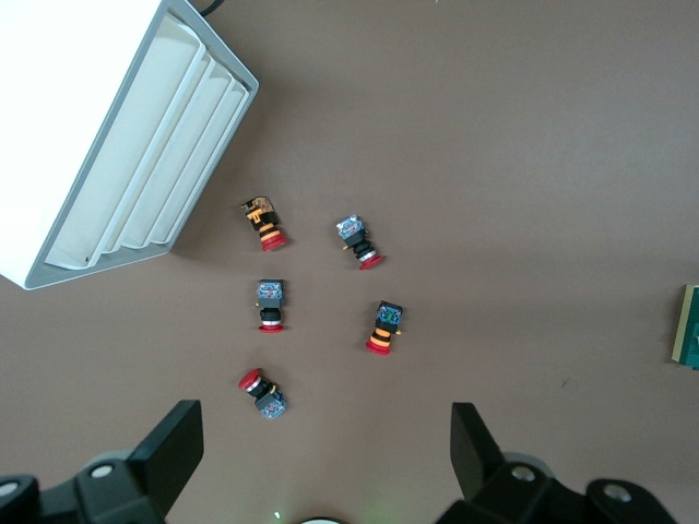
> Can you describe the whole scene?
Five small objects with red ends, most with light blue patterned tops and one with an orange and black top, lie scattered on a smooth brownish-grey surface. A large white container with a grey rim and ridged interior sits at the upper left, and part of a green object with a pale edge shows at the right. Two black gripper fingers reach in from the bottom corners.
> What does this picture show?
A robot gripper's black fingers are above a plain brownish-grey surface with several small, colourful components scattered on it, beside a large white box-like object.
> What's the depth to the table at column 324, row 431? Reply in plain English.
69.1 cm.
> what depth is the surface at column 258, row 340 at
Reply in plain English.
66.8 cm from the camera.
